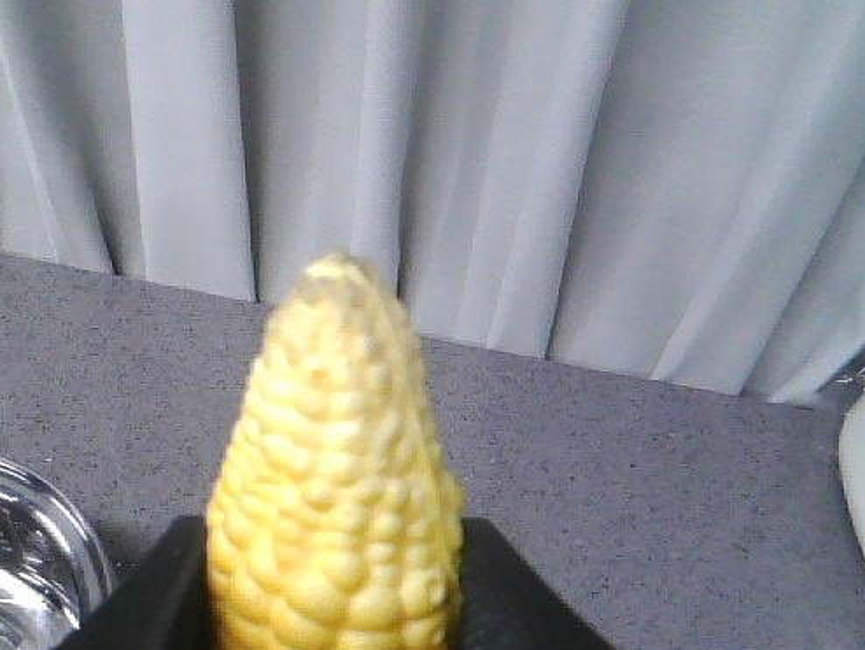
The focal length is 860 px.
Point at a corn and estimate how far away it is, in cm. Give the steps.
Position in the image: (333, 510)
Edges: (210, 533), (459, 534)
Apparent size = √((459 - 210)² + (534 - 533)²) = 249 px
Physical size ≈ 3.1 cm
Distance from the camera = focal length · physical size / apparent size = 860 · 3.1 / 249 = 10.7 cm
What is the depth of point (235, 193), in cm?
65.3
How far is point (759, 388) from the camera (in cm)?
66.9
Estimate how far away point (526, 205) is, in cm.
59.1
